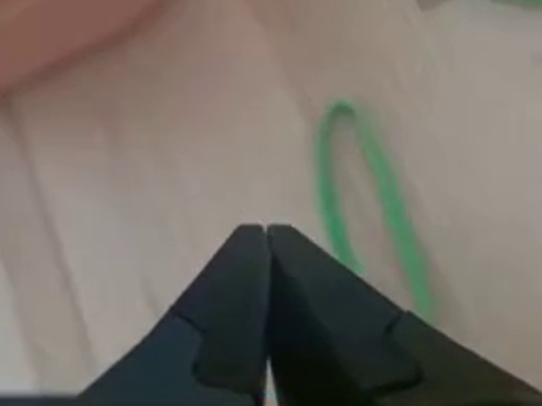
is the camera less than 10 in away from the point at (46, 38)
yes
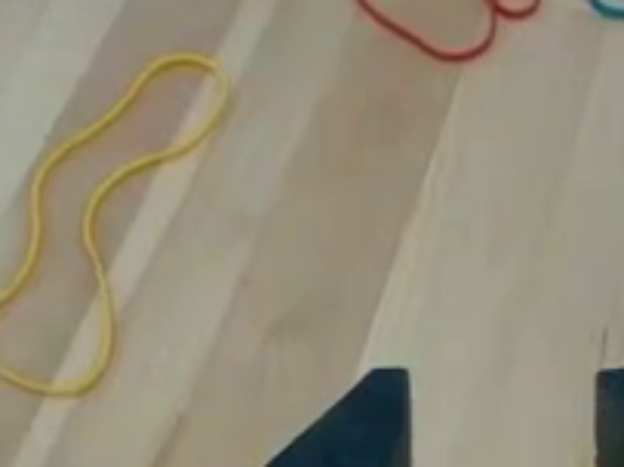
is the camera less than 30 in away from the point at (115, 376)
yes
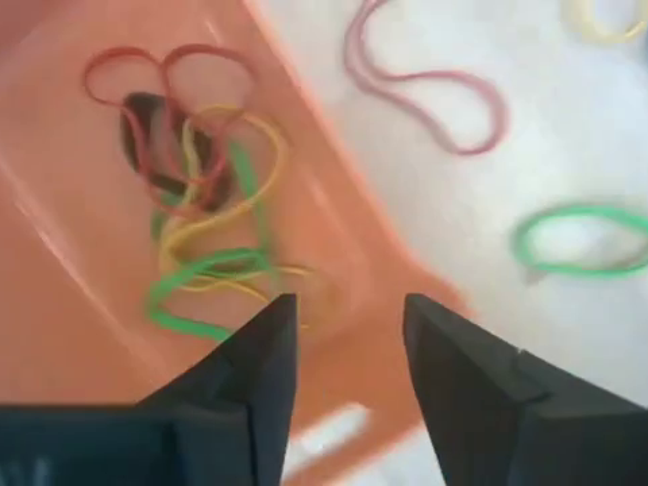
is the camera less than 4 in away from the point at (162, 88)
no
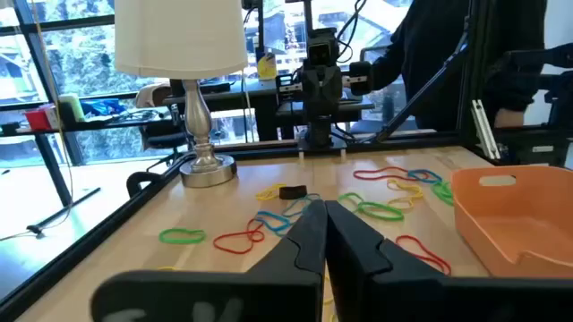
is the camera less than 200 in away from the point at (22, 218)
yes
